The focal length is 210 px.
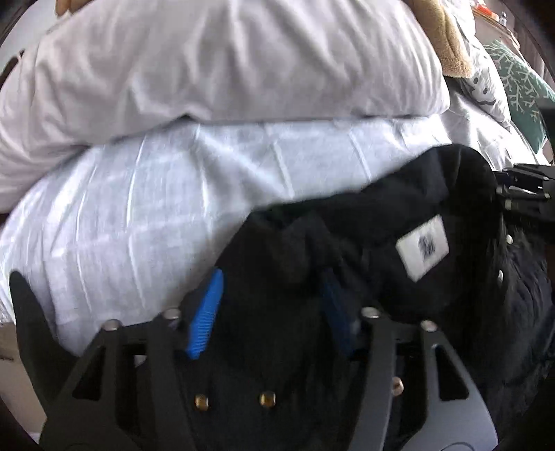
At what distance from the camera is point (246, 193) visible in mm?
171

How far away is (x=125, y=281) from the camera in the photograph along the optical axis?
0.459 ft

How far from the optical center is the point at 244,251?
13.5 centimetres

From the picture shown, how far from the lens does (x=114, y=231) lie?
152 millimetres

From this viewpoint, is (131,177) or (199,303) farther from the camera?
(131,177)

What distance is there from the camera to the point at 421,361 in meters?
0.05

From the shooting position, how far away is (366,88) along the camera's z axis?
14.9 centimetres

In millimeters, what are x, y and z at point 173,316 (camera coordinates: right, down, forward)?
(-39, 38, 73)

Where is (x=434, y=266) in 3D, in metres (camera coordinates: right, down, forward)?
(0.134, 0.037, 0.133)

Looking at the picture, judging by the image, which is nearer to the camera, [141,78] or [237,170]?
[141,78]

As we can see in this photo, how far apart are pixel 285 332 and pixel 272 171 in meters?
0.13

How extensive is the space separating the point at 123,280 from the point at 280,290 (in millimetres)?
128

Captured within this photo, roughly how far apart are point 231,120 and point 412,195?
0.17 meters

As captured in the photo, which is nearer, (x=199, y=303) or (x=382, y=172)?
(x=199, y=303)

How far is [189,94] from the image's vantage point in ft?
0.44

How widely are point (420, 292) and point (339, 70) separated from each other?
189mm

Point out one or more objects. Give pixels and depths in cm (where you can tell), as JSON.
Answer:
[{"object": "tan plush toy", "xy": [447, 42]}, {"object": "white label", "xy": [421, 246], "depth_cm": 13.8}, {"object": "black garment", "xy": [399, 215], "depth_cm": 14.0}, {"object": "white sheet", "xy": [167, 194], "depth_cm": 16.6}, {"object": "big white pillow", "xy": [222, 59], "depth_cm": 11.8}]

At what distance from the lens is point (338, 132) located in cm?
19.2
